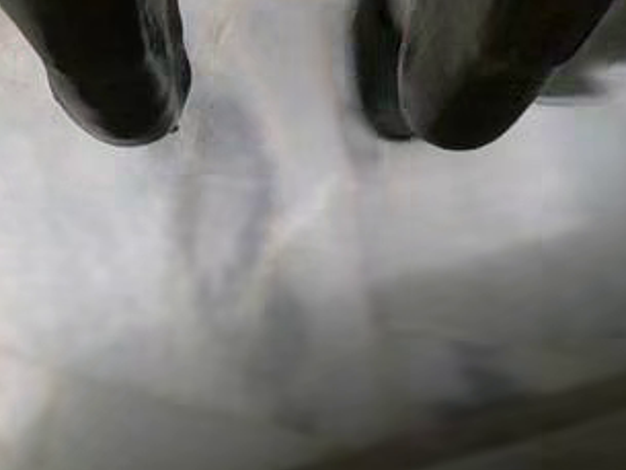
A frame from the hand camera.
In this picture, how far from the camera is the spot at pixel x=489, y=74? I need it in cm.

8.2 centimetres

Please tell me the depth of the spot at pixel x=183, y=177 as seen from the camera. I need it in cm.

61.5 centimetres

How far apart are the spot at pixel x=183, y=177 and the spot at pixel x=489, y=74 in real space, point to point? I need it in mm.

546 millimetres

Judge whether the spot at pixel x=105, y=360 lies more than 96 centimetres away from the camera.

no

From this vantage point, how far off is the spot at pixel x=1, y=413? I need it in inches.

24.6 inches

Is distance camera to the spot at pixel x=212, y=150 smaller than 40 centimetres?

no

